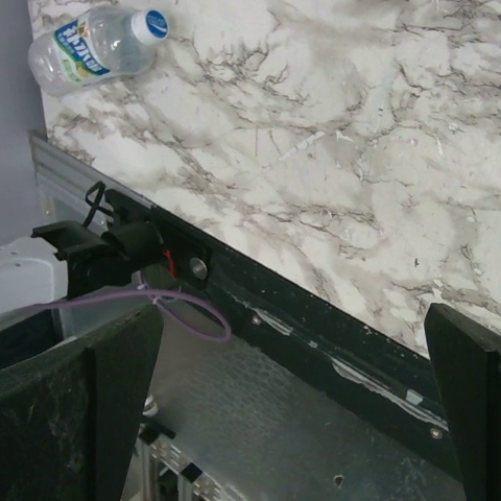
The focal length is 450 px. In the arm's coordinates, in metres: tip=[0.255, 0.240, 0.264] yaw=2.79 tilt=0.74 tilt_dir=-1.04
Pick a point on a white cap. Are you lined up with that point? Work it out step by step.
White cap: at (149, 26)
Going straight down, the gripper lands at: (491, 161)
Gap right in the image: about -0.315 m
Gap up in the image: about 0.095 m
Image right, in the arm's axes = (cos(yaw), sin(yaw)) = (cos(2.79), sin(2.79)) = (-0.939, 0.344)
Image up, in the arm's axes = (-sin(yaw), cos(yaw)) = (-0.344, -0.939)
Move = gap right * image right + gap up * image up = -0.315 * (-0.939, 0.344) + 0.095 * (-0.344, -0.939) = (0.263, -0.198) m
New position = tip + move = (0.255, 0.240) + (0.263, -0.198) = (0.518, 0.042) m
Distance to move = sqrt(0.263^2 + (-0.198)^2) = 0.329 m
Lined up (within 0.02 m)? 0.329 >= 0.02, so no
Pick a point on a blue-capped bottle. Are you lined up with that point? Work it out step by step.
Blue-capped bottle: at (97, 49)
Going straight down, the gripper lands at: (491, 161)
Gap right in the image: about -0.369 m
Gap up in the image: about 0.076 m
Image right, in the arm's axes = (cos(yaw), sin(yaw)) = (cos(2.79), sin(2.79)) = (-0.939, 0.344)
Image up, in the arm's axes = (-sin(yaw), cos(yaw)) = (-0.344, -0.939)
Move = gap right * image right + gap up * image up = -0.369 * (-0.939, 0.344) + 0.076 * (-0.344, -0.939) = (0.320, -0.198) m
New position = tip + move = (0.255, 0.240) + (0.320, -0.198) = (0.575, 0.042) m
Distance to move = sqrt(0.320^2 + (-0.198)^2) = 0.376 m
Lined up (within 0.02 m)? 0.376 >= 0.02, so no
